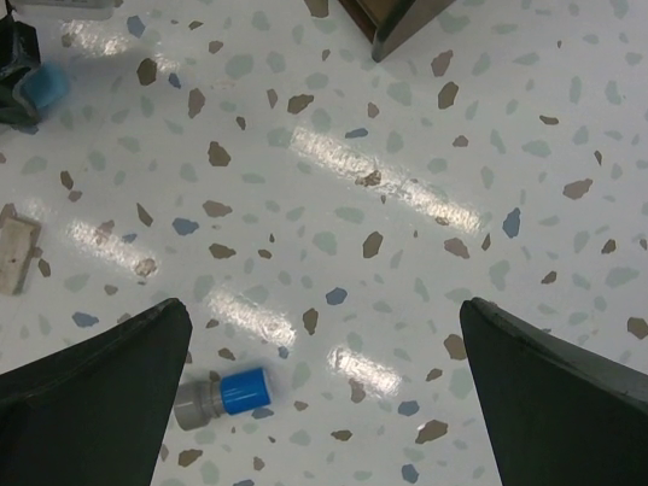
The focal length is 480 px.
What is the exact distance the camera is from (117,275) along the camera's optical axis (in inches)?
13.73

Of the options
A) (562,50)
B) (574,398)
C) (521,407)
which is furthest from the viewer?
(562,50)

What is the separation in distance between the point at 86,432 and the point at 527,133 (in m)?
0.337

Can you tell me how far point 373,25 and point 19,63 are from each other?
21.8cm

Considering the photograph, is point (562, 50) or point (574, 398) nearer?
point (574, 398)

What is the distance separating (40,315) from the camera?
351 mm

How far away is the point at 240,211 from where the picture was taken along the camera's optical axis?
0.346m

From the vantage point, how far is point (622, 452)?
0.221 feet

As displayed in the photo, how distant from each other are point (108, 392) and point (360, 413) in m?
0.285

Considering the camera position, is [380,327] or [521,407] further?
[380,327]

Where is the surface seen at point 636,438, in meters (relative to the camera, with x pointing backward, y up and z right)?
(-0.064, -0.027, 0.043)

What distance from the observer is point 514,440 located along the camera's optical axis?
107 mm

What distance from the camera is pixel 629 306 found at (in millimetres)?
347

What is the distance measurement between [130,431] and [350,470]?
0.289 m

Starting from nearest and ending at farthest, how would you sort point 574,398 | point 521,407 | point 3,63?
point 574,398, point 521,407, point 3,63

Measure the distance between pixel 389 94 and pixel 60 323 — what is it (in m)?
0.294

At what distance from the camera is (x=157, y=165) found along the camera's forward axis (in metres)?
0.344

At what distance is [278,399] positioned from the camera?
35.4 centimetres

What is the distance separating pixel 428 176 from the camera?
343mm

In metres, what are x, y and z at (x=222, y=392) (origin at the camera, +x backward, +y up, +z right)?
(-0.326, -0.103, -0.070)

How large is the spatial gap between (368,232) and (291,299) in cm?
7.5

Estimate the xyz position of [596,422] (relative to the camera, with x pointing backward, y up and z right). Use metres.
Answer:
(-0.074, -0.029, 0.043)
